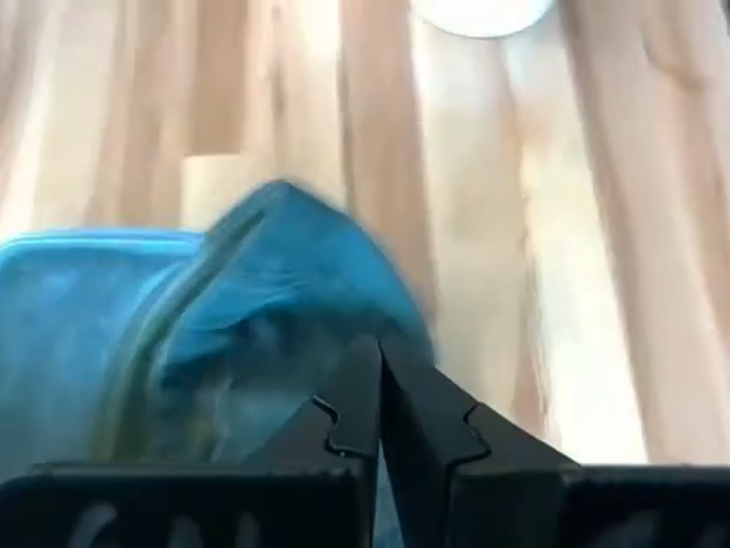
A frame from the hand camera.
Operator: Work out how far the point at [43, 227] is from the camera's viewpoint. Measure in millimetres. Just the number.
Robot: 257
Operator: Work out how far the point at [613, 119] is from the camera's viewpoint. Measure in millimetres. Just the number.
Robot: 271
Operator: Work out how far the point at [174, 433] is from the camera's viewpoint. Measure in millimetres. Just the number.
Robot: 221
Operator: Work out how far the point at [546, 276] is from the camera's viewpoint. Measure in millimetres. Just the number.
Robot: 247
